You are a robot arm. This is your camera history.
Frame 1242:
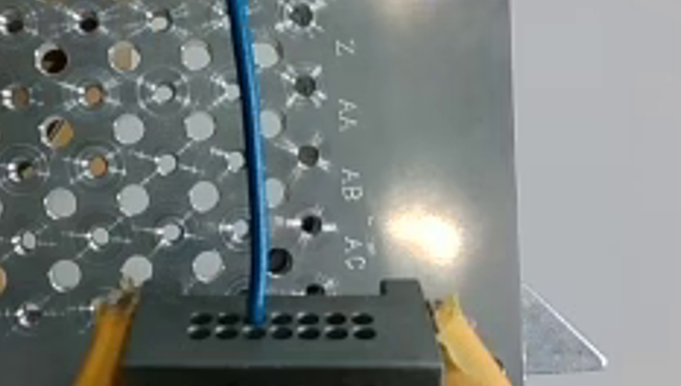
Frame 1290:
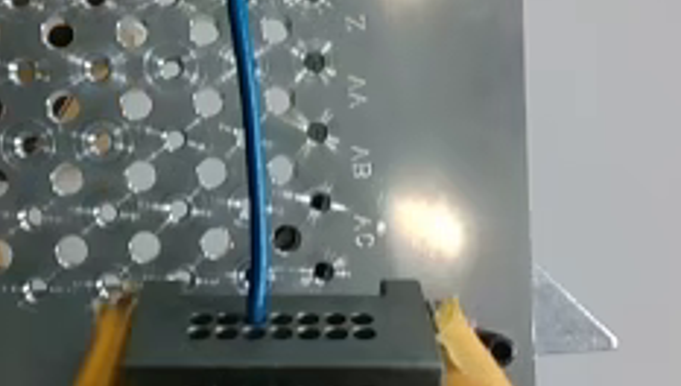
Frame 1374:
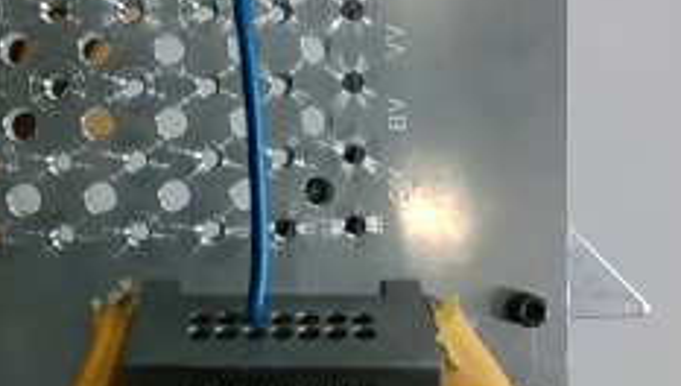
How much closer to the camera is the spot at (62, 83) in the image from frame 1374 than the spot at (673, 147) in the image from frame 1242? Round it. 6 cm
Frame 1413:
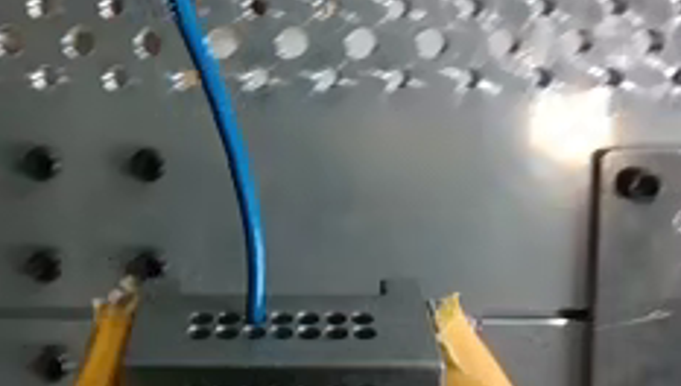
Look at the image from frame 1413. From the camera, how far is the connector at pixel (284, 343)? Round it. 11 cm
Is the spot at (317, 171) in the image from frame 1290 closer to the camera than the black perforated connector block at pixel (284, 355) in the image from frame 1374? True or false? False
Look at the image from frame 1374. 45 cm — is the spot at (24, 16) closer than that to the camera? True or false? True
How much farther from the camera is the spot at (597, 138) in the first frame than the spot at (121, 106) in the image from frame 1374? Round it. 5 cm
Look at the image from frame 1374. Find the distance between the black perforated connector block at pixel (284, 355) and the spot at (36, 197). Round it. 14 cm
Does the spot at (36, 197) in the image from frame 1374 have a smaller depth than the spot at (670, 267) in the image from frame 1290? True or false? True
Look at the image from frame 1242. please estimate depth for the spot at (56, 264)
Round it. 24 cm
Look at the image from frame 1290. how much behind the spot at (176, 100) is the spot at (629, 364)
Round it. 5 cm
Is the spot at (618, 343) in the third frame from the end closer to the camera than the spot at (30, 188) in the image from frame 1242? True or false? False
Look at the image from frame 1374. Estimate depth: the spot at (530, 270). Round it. 26 cm
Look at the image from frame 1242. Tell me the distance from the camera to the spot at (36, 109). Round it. 24 cm
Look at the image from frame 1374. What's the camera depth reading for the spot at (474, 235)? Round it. 25 cm
